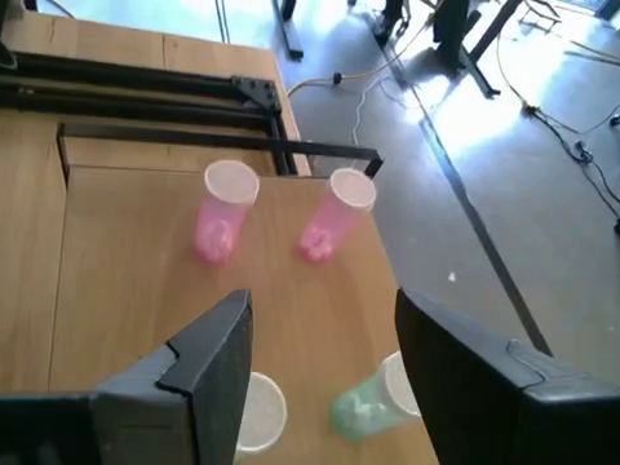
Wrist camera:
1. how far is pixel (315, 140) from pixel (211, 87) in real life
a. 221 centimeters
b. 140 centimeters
b. 140 centimeters
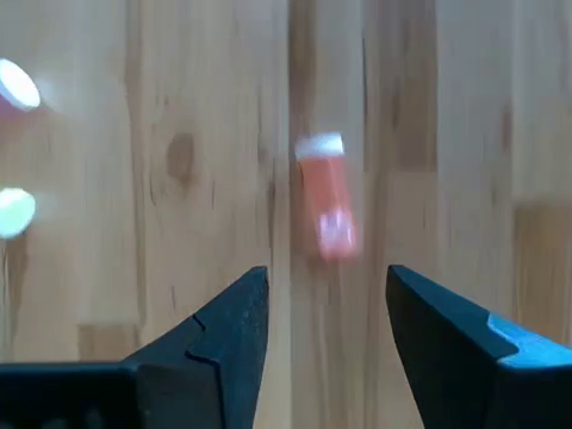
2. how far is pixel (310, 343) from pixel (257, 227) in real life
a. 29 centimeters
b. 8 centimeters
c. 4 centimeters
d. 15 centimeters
b. 8 centimeters
